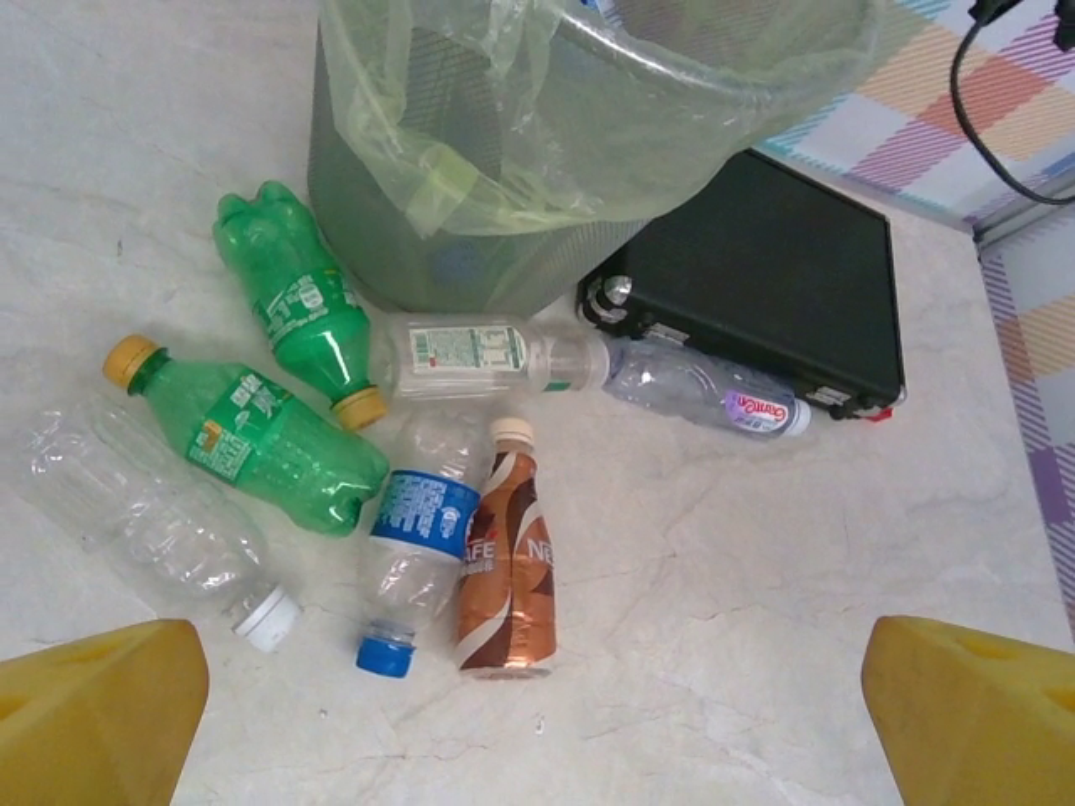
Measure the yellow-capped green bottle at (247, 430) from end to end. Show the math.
True span ≈ 15.7 cm
Endpoints: (112, 351), (365, 500)
Apparent span = √((365 − 112)² + (500 − 351)²) = 294 px
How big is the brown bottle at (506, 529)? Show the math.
True span ≈ 16.4 cm
Endpoints: (506, 418), (506, 677)
Apparent span = 677 − 418 = 259 px
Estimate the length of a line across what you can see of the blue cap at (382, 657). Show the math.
True span ≈ 2.9 cm
Endpoints: (358, 652), (409, 663)
Apparent span = √((409 − 358)² + (663 − 652)²) = 52 px
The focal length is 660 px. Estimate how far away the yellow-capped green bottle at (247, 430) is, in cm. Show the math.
Depth = focal length × true span ÷ apparent span = 660 × 15.7 ÷ 294 = 35.2 cm
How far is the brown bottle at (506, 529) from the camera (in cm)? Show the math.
Depth = focal length × true span ÷ apparent span = 660 × 16.4 ÷ 259 = 41.8 cm
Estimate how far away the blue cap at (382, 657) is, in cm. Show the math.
Depth = focal length × true span ÷ apparent span = 660 × 2.9 ÷ 52 = 36.8 cm
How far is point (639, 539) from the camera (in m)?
0.494
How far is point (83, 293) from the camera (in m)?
0.394
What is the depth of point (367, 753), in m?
0.378
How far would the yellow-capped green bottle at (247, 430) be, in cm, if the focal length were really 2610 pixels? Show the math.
Depth = focal length × true span ÷ apparent span = 2610 × 15.7 ÷ 294 = 139.4 cm
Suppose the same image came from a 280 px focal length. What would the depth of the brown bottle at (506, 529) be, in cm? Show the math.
Depth = focal length × true span ÷ apparent span = 280 × 16.4 ÷ 259 = 17.7 cm
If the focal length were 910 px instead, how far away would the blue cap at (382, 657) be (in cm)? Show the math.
Depth = focal length × true span ÷ apparent span = 910 × 2.9 ÷ 52 = 50.8 cm
